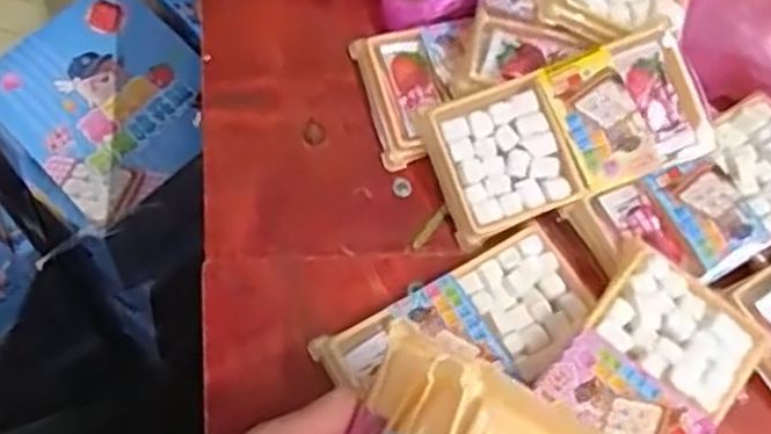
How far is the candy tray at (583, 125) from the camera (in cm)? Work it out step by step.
Edge pixels: (438, 184), (695, 85)
Physical size ≈ 14.0 cm
Apparent size = √((695 − 438)² + (184 − 85)²) = 275 px
Focal length ≈ 860 px
Depth = focal length × physical size ÷ apparent size = 860 × 14.0 ÷ 275 = 43.8 cm
